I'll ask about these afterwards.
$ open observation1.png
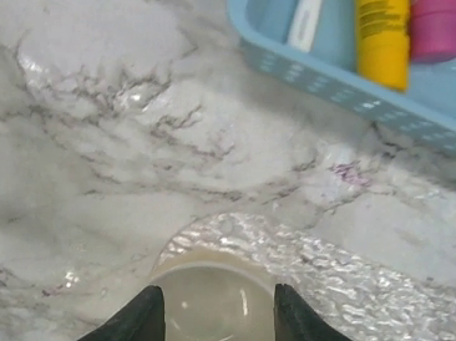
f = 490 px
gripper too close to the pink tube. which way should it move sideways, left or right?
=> left
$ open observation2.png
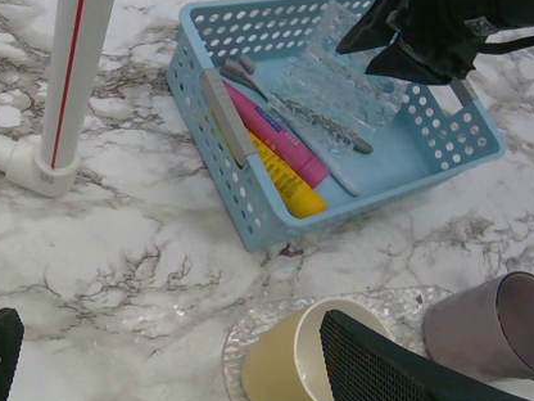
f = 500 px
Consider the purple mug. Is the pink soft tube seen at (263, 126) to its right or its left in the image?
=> left
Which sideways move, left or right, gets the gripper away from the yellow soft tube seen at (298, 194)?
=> left
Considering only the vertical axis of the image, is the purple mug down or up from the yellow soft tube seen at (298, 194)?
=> down
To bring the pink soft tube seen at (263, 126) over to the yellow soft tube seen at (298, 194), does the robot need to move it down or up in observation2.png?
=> down
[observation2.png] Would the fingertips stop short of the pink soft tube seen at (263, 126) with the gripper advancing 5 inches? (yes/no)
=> Yes
